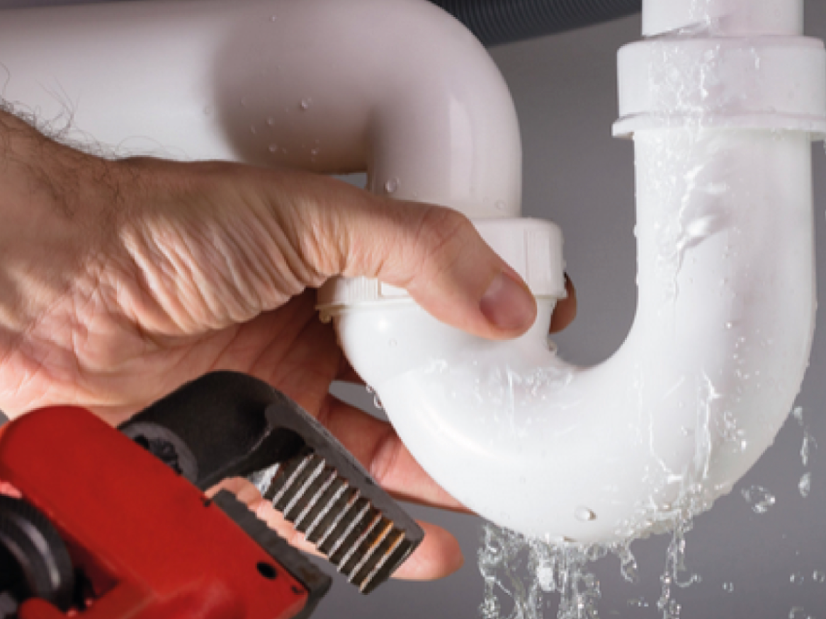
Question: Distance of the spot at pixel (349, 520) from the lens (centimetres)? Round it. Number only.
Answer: 33

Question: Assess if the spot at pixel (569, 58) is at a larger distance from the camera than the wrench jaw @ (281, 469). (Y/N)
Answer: Y

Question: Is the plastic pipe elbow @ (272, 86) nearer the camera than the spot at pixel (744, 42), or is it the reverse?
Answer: spot at pixel (744, 42)

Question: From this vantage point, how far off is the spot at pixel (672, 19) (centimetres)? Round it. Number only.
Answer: 32

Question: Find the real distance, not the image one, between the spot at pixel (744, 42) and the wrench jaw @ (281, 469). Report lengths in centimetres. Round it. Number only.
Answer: 14

